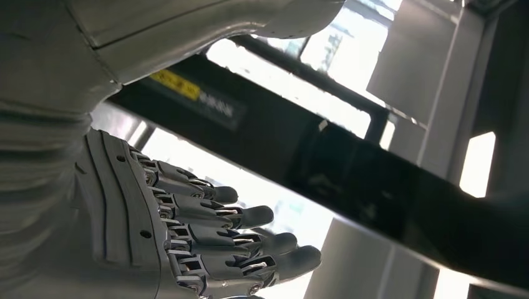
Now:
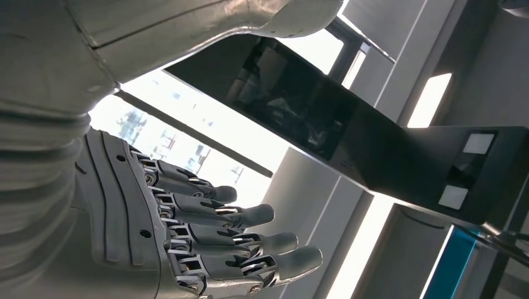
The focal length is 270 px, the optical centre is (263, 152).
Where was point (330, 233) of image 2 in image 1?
out of view
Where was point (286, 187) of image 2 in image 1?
[334, 271]
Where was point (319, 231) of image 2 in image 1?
out of view
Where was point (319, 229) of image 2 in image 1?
out of view
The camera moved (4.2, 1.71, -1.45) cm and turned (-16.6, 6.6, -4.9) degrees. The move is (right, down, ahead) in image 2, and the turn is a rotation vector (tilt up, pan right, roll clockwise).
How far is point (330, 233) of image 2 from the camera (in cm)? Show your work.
Same point in image 1: out of view, so can't triangulate
Estimated depth ≈ 205.5 cm
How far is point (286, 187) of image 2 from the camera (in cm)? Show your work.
Same point in image 1: (334, 271)
Lens distortion: small
Corrected for the turn = (334, 271) rotated by (16.6, -6.6, 4.9) degrees = (291, 188)
Disparity in x = 291 − 286 = 5 px, too small to triangulate
Estimated depth ≈ 206.3 cm
